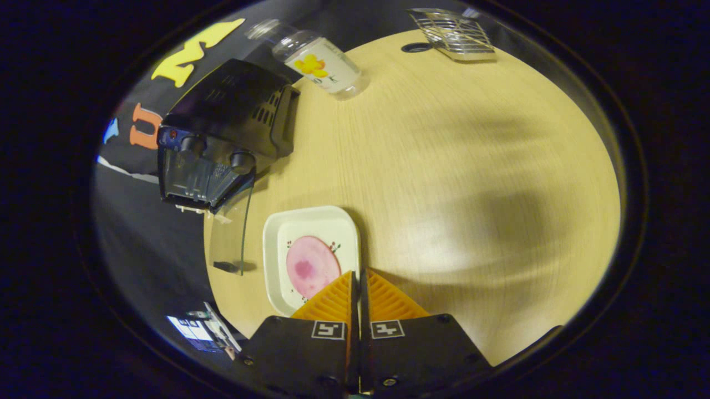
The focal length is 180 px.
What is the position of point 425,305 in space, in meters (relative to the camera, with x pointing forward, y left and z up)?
(0.114, -0.055, -0.093)

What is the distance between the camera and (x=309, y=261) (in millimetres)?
177

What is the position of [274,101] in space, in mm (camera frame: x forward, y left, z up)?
(236, 143, 199)

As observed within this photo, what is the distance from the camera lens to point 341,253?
6.45 inches

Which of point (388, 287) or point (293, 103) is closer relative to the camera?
point (388, 287)

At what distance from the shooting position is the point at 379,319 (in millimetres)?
78

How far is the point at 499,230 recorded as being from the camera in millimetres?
97

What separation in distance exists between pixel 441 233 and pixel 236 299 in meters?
0.51

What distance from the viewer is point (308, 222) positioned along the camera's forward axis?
0.642ft

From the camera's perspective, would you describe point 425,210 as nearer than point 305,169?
Yes

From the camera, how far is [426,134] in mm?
141

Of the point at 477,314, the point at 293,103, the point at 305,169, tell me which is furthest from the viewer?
the point at 293,103

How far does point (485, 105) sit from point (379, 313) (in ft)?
0.68

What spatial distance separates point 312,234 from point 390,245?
3.51 inches

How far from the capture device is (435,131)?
5.36 inches

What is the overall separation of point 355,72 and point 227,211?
0.39 metres

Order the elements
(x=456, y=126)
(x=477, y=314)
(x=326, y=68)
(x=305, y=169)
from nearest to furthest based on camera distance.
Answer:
(x=477, y=314), (x=456, y=126), (x=326, y=68), (x=305, y=169)

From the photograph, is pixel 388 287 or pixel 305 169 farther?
pixel 305 169

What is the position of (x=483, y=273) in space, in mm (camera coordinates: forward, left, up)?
(96, -92, -58)

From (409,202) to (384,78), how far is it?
19.4cm

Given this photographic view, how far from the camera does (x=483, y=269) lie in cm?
9.7

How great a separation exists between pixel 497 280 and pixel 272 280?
24.6 centimetres

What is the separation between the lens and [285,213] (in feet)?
0.65
